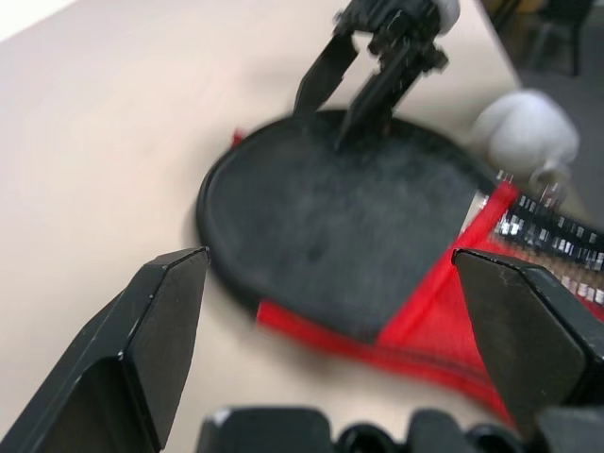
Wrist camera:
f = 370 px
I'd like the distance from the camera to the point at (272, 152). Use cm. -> About 28.7 centimetres.
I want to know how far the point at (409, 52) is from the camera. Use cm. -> The camera is 25.0 centimetres from the point at (409, 52).
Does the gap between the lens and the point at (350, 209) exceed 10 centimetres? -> Yep
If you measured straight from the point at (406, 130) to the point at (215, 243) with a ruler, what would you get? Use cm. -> About 18.0 centimetres, straight-line.
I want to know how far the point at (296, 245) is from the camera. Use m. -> I'd say 0.237 metres.
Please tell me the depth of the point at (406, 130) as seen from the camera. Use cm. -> Somewhere near 30.5 centimetres.
